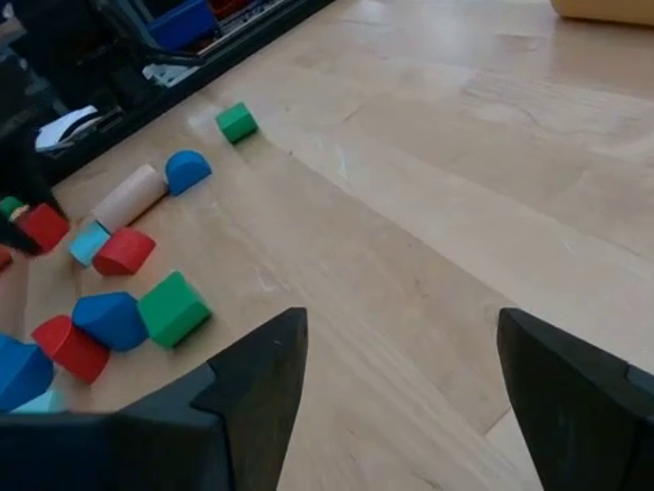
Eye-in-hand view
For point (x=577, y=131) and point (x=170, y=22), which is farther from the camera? Of point (x=577, y=131) and point (x=170, y=22), the camera is farther from point (x=170, y=22).
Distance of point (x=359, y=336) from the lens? Relative to the camera, point (x=359, y=336) sits at a depth of 0.200 m.
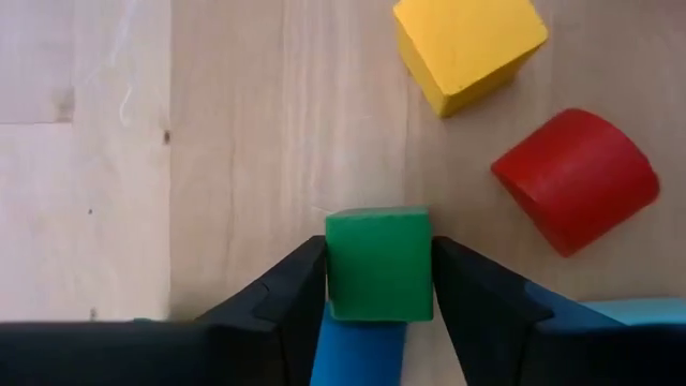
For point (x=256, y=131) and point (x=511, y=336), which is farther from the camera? Of point (x=256, y=131) and point (x=511, y=336), the camera is farther from point (x=256, y=131).
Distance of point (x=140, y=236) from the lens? Relative to the camera, point (x=140, y=236) sits at a depth of 0.142 m.
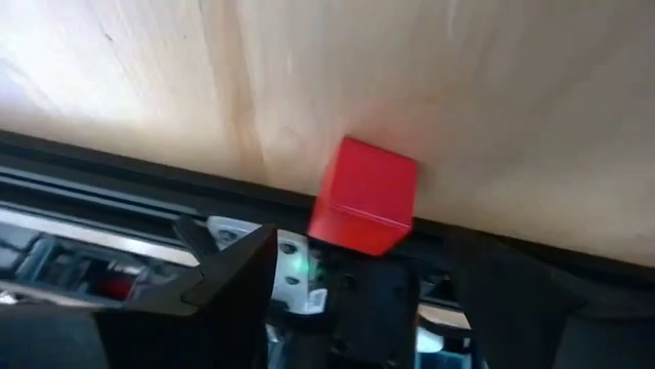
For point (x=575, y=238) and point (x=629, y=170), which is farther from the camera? Of point (x=575, y=238) and point (x=629, y=170), the camera is farther from point (x=575, y=238).
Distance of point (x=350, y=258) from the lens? Relative to the camera, point (x=350, y=258) sits at a depth of 0.144 m.
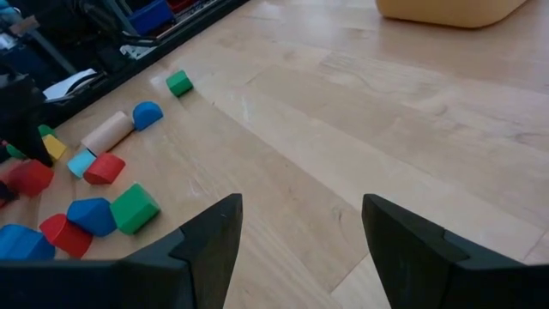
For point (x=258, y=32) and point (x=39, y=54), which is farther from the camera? Of point (x=258, y=32) and point (x=39, y=54), the camera is farther from point (x=39, y=54).
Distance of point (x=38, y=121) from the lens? Relative to the camera, point (x=38, y=121) sits at a depth of 0.373 m.
